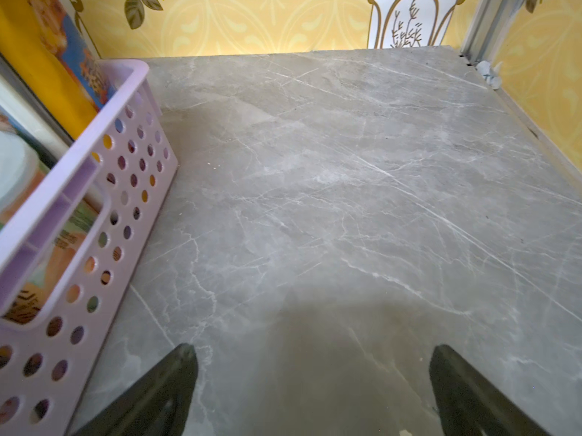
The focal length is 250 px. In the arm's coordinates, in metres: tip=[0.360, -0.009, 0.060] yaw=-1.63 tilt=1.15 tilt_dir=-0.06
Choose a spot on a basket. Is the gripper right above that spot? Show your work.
Basket: at (72, 238)
Going straight down, the gripper lands at: (310, 381)
Offset right in the image ≈ -0.120 m
Offset up in the image ≈ 0.048 m
Image right, in the arm's axes = (cos(yaw), sin(yaw)) = (cos(-1.63), sin(-1.63)) = (-0.059, -0.998)
Image up, in the arm's axes = (-sin(yaw), cos(yaw)) = (0.998, -0.059)
Move = offset right * image right + offset up * image up = -0.120 * (-0.059, -0.998) + 0.048 * (0.998, -0.059) = (0.055, 0.117) m
Goal = tip + move = (0.360, -0.009) + (0.055, 0.117) = (0.415, 0.108) m
Distance to move = sqrt(0.055^2 + 0.117^2) = 0.129 m
Lined up (within 0.02 m)? 0.129 >= 0.02, so no
